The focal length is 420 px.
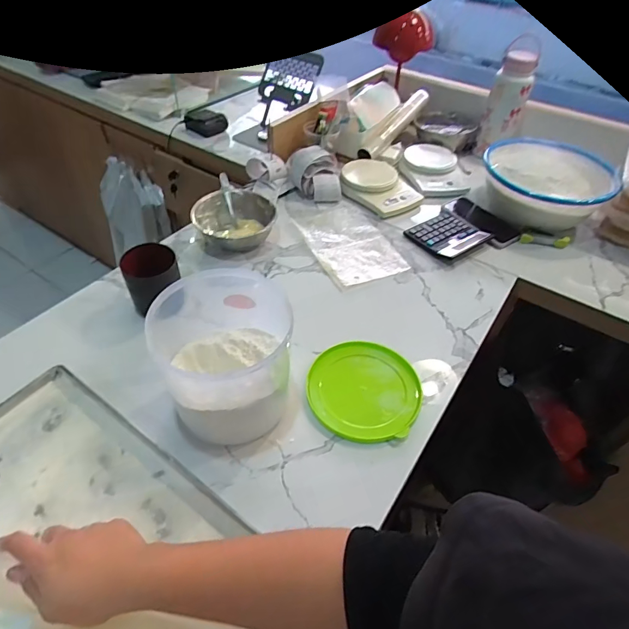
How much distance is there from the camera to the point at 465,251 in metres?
0.800

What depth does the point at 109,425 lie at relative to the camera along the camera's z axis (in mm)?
539

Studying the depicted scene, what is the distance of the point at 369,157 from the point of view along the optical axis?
3.209ft

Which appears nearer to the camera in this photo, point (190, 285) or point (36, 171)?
point (190, 285)

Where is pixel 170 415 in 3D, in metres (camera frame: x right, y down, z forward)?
(-0.187, 0.132, 0.549)

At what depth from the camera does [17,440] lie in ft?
1.716

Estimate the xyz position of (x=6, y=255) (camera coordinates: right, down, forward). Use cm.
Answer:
(-141.0, -27.1, 192.4)

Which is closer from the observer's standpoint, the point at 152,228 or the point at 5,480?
the point at 5,480

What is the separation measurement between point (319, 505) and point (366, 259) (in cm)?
45.8

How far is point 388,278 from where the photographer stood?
763 millimetres

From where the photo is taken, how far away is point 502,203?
876mm

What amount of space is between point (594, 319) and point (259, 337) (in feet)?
1.921

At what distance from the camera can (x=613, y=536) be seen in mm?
1031

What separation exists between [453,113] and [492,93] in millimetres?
106

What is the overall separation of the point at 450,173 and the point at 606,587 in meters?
0.964

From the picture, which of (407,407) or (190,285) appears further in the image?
(190,285)

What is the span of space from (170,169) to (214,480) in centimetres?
95.3

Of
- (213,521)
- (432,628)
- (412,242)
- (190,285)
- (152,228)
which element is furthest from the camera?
(152,228)

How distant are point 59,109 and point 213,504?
1584mm

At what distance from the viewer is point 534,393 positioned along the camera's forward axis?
946mm

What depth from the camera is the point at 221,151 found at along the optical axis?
1077 millimetres

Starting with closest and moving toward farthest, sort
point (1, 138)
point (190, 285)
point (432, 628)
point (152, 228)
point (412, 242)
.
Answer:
point (432, 628) → point (190, 285) → point (412, 242) → point (152, 228) → point (1, 138)

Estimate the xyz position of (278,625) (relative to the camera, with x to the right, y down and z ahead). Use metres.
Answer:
(-0.025, 0.222, 0.300)
